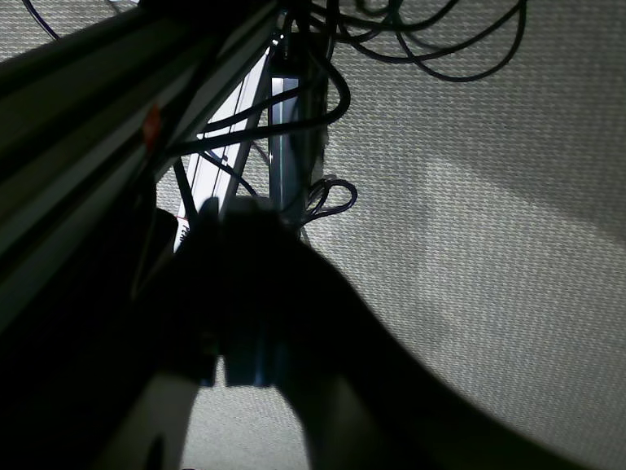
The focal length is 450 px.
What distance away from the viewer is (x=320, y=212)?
661 millimetres

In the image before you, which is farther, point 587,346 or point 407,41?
point 587,346

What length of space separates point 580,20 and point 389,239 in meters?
0.329

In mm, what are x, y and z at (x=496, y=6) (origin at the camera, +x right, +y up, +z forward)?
(188, 239, 505)

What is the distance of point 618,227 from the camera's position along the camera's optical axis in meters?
0.643

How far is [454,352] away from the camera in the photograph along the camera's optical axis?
2.661 feet

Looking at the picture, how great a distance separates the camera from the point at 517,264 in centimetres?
68.9

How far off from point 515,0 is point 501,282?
0.385m

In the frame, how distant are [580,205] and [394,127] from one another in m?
0.261

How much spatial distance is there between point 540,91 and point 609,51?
2.72 inches

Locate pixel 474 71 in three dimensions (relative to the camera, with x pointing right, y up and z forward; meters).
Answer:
(0.177, 0.184, 0.538)

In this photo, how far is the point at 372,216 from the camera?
659 millimetres

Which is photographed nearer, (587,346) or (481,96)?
(481,96)

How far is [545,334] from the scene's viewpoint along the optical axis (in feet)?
2.516

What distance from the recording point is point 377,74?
0.543m

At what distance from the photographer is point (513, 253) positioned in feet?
2.231

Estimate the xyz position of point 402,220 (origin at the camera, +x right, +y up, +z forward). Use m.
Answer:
(0.122, 0.020, 0.659)

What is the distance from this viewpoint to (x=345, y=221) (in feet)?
2.191

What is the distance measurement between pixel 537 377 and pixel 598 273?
0.238m

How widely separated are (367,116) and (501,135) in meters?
0.161
